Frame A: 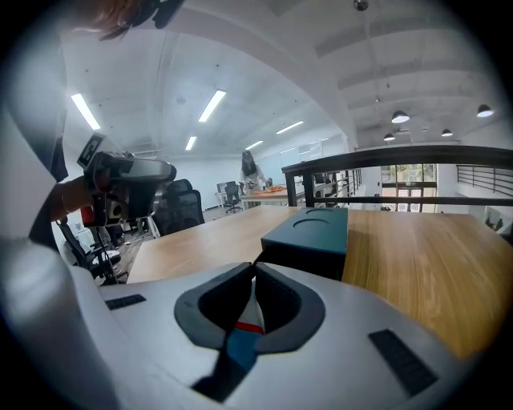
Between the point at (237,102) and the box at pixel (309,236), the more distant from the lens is the point at (237,102).
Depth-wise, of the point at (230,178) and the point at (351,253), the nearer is the point at (351,253).
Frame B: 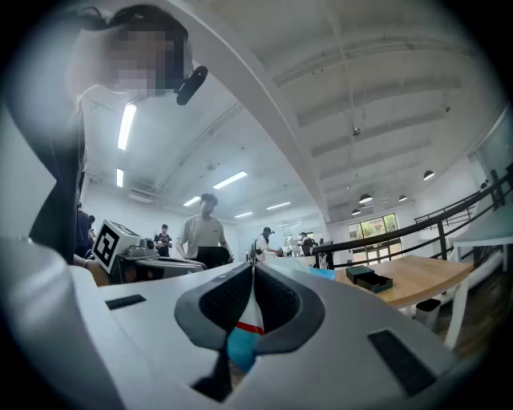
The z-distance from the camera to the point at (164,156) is 2.76 m.
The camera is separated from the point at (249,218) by 6.90 m.
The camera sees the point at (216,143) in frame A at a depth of 5.70 m.
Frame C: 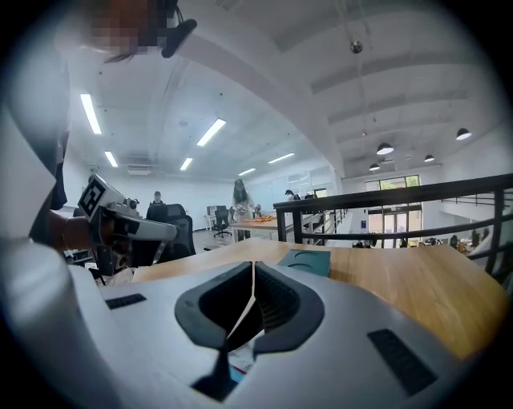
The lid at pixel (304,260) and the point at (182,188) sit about 6.21 m from each other.
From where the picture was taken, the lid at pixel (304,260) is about 0.35 m away.
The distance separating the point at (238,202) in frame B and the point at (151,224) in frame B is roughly 4.28 m.
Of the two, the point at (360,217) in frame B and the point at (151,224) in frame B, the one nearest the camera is the point at (151,224) in frame B.
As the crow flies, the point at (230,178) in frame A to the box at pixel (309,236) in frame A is 6.50 m.
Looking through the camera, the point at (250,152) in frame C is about 5.40 m away.
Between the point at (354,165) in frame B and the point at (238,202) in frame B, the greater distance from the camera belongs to the point at (238,202) in frame B.
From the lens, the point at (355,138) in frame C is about 3.68 m away.
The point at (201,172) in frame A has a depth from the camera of 5.57 m.
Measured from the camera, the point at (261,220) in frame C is 1.87 m away.
